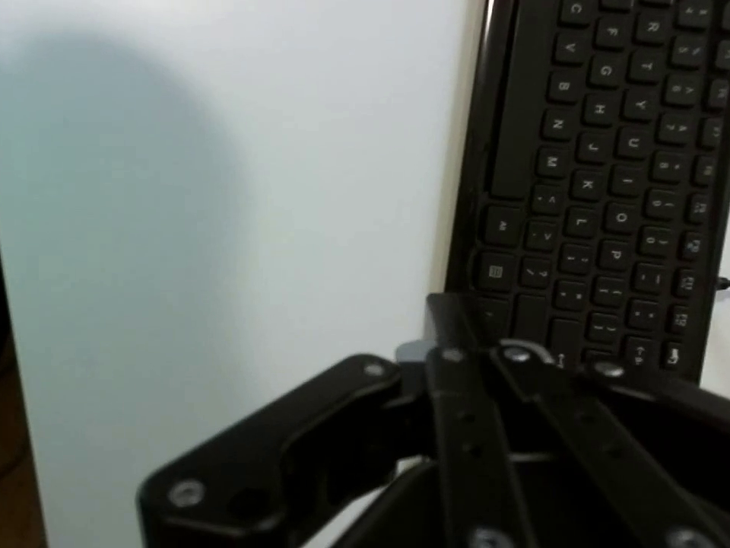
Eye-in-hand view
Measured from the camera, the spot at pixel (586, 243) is 0.29 m away.
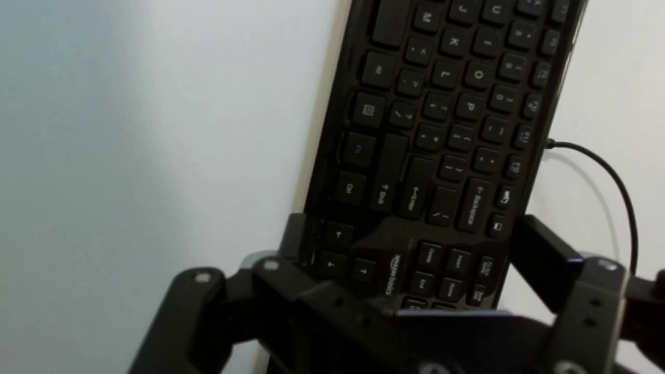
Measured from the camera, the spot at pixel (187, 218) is 0.24 m away.
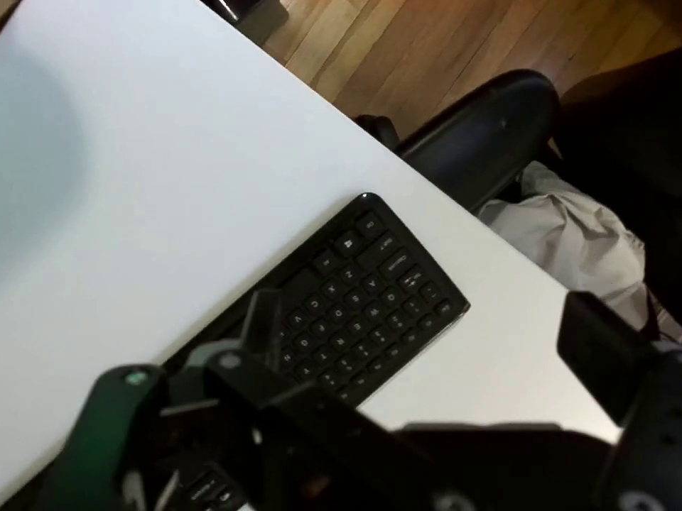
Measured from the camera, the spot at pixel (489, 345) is 0.49 m away.
